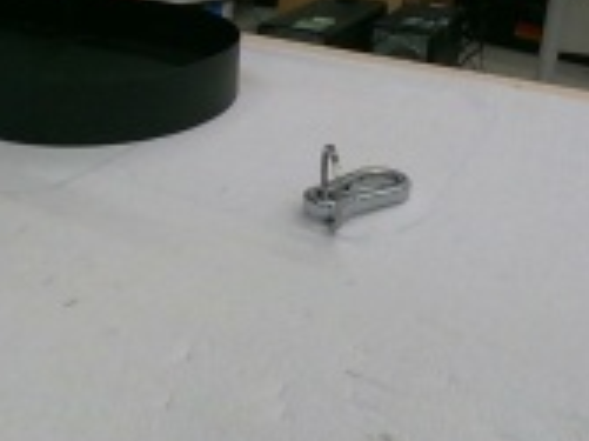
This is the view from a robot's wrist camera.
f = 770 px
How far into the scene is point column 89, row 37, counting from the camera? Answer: 46 cm
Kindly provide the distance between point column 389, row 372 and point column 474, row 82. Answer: 26 cm
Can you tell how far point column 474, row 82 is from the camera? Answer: 42 cm
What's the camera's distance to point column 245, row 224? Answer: 27 cm
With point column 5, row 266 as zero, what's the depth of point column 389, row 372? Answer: -3 cm
